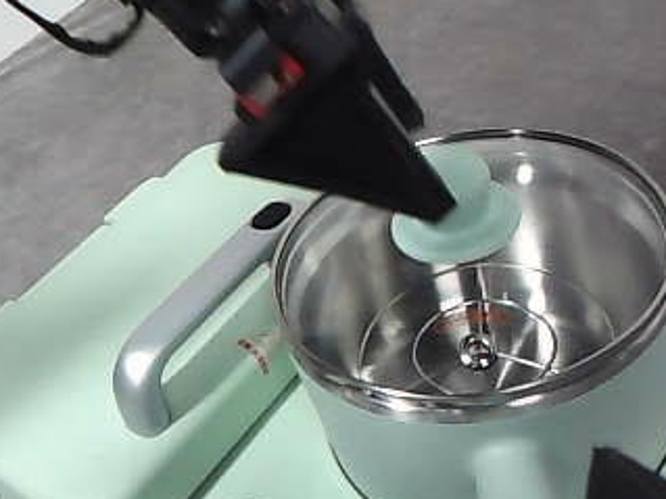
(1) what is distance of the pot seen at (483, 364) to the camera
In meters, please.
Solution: 0.387
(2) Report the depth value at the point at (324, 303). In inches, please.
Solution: 16.0
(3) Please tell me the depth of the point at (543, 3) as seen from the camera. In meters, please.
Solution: 0.794
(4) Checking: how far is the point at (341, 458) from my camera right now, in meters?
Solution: 0.408
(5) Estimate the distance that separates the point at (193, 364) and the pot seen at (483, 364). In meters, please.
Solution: 0.133
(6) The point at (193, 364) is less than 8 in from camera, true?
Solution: No
